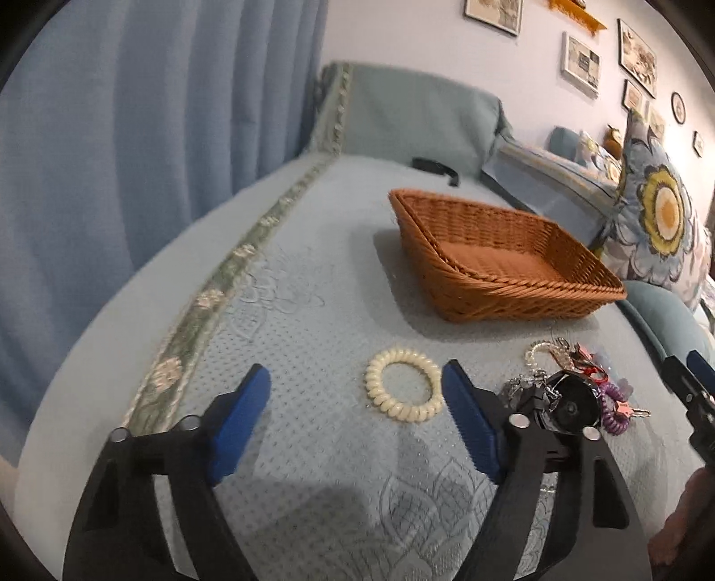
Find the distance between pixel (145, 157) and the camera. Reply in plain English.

The z-distance from the camera to pixel (145, 157) is 280mm.

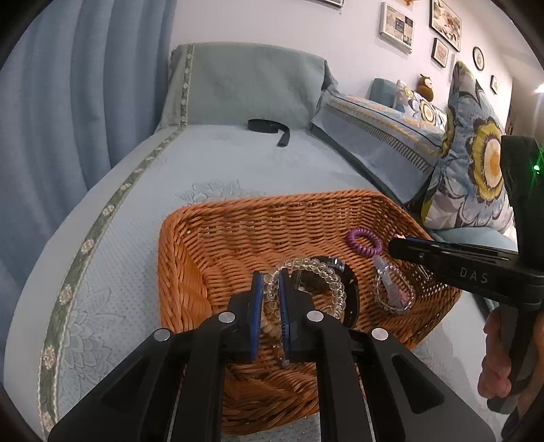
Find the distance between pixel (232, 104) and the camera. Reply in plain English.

The z-distance from the camera to pixel (232, 104) is 842mm.

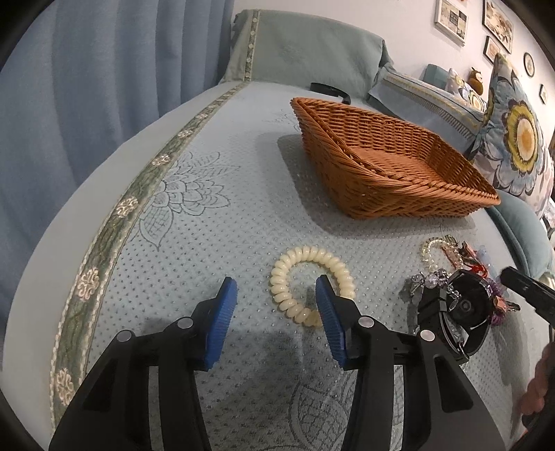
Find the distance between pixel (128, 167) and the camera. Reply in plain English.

The z-distance from the camera to pixel (128, 167) is 216mm.

